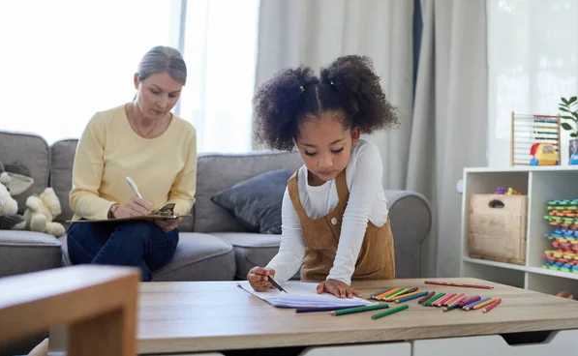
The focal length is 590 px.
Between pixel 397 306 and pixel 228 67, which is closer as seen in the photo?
pixel 397 306

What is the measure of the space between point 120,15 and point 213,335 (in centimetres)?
234

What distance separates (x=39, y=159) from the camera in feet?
8.07

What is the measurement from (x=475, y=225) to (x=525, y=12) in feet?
3.63

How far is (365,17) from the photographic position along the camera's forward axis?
344 centimetres

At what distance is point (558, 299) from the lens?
1362mm

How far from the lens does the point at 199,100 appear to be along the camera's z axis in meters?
3.03

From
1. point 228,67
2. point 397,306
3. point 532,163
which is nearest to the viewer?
point 397,306

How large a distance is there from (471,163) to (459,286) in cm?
175

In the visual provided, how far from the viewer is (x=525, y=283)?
8.16ft

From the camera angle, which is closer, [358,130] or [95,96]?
[358,130]

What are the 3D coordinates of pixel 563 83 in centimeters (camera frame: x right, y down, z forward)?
(125, -43, 271)

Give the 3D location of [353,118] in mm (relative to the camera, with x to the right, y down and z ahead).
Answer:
(162, -149, 1481)

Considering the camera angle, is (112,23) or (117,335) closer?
(117,335)

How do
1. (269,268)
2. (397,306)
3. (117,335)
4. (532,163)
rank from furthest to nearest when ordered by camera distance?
(532,163) > (269,268) > (397,306) > (117,335)

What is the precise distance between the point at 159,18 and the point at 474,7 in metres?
1.67

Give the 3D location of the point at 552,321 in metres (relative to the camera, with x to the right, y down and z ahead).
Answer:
(0.50, 0.27, 1.13)

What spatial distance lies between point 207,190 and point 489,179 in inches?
52.6

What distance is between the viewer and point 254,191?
8.60 ft

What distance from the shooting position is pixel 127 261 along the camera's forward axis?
5.78ft

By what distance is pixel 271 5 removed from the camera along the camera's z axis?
319 centimetres

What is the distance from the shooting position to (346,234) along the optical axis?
1.43 metres

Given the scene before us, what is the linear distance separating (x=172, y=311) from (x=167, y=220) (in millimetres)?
871
